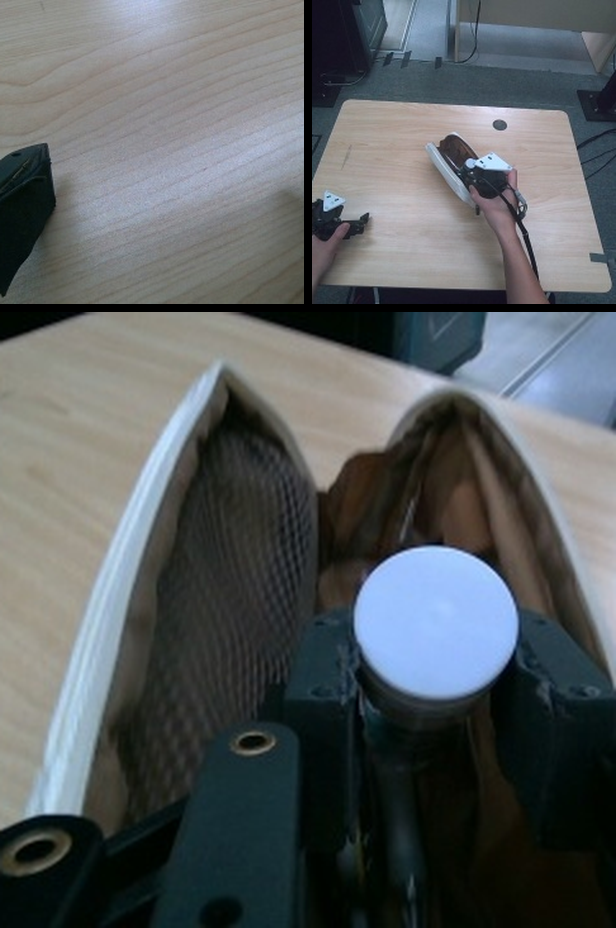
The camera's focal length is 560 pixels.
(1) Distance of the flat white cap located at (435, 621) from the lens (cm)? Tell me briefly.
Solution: 9 centimetres from the camera.
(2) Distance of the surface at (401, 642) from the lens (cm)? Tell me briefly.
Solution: 8 centimetres from the camera.
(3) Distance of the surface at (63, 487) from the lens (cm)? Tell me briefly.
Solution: 32 centimetres from the camera.
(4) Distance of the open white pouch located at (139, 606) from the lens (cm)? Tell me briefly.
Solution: 10 centimetres from the camera.
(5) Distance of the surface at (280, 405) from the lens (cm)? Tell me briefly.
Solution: 38 centimetres from the camera.
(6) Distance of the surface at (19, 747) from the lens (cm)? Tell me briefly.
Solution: 21 centimetres from the camera.
